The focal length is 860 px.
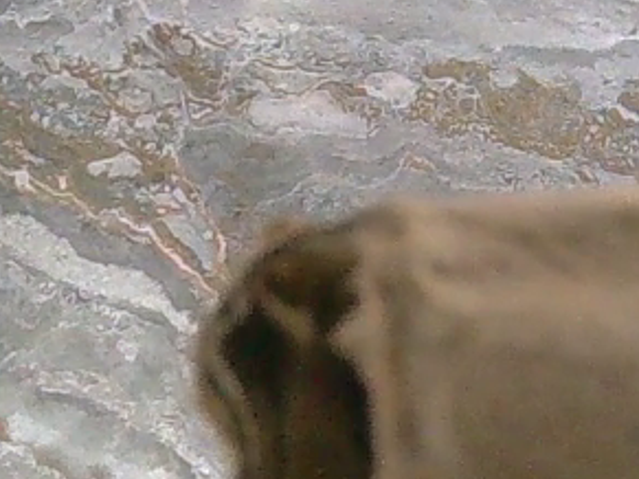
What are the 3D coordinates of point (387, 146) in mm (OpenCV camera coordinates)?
(22, -30, 285)

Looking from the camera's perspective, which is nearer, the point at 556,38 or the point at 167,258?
the point at 167,258

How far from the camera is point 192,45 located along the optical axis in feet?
0.94

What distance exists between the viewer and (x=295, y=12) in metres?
0.29

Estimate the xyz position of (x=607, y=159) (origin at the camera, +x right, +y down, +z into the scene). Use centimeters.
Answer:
(9.8, -2.7, 29.3)

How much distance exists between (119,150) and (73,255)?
0.04 meters

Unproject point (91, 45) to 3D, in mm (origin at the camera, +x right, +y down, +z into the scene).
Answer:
(-74, -63, 282)

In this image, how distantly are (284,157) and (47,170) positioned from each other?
75 millimetres

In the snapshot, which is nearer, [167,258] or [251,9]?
[167,258]

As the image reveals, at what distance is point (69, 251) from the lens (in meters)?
0.27

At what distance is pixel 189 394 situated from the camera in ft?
0.85

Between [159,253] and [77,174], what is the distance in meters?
0.04

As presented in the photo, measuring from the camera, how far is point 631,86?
0.30m

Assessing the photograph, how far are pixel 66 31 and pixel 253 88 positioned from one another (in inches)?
2.48

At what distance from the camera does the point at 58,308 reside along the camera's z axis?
261 millimetres

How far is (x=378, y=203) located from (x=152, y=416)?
9.7 centimetres

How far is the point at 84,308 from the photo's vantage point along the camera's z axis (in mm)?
262

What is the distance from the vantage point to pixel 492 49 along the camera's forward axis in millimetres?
298

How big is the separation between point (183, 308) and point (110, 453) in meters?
0.05

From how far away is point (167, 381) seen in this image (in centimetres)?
26.0
